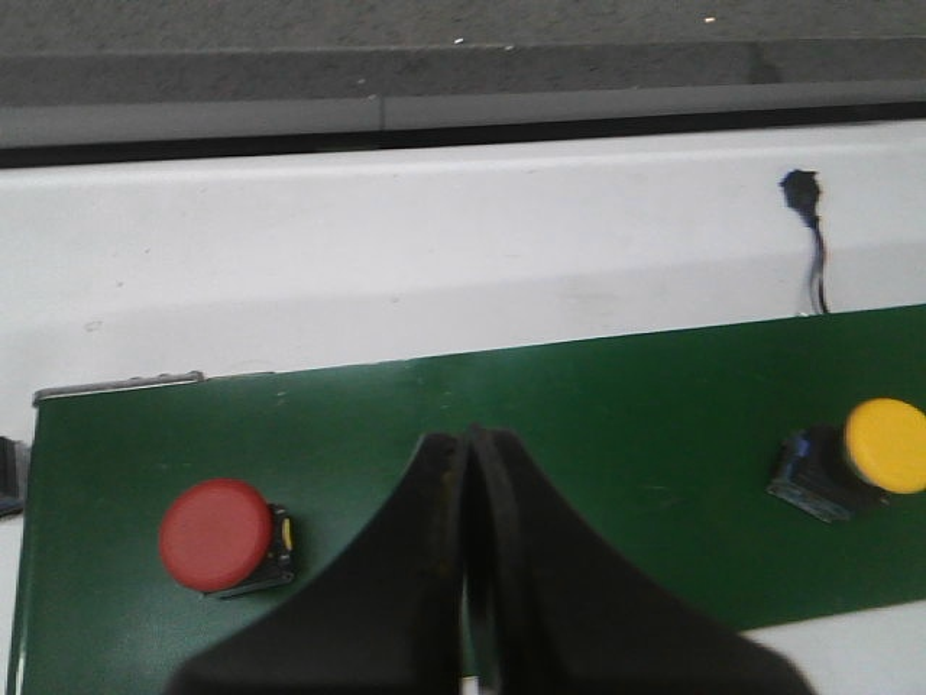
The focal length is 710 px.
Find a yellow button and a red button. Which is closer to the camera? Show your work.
Yellow button: pixel (886, 430), depth ≈ 29.5 cm
Red button: pixel (217, 527), depth ≈ 25.9 cm
Compare the depths: 25.9 < 29.5
Answer: red button
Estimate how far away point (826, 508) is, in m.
0.325
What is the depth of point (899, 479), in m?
0.285
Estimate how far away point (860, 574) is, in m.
0.326
